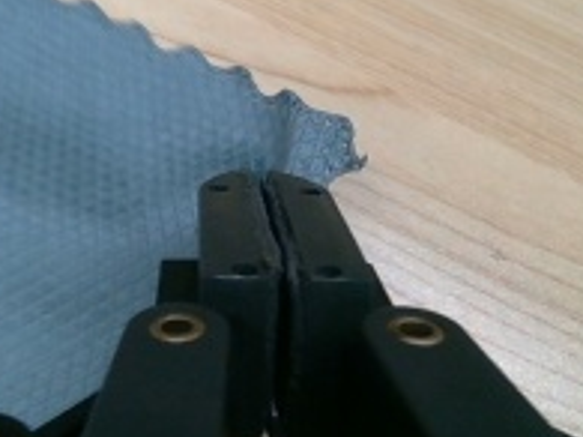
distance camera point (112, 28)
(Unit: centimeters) 13.6 cm
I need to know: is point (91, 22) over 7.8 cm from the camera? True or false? true
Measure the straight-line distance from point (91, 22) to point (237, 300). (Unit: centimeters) 8.6 cm
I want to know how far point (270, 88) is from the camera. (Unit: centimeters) 14.6 cm
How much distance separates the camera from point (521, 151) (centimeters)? 15.4 cm
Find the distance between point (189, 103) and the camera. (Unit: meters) 0.121 m
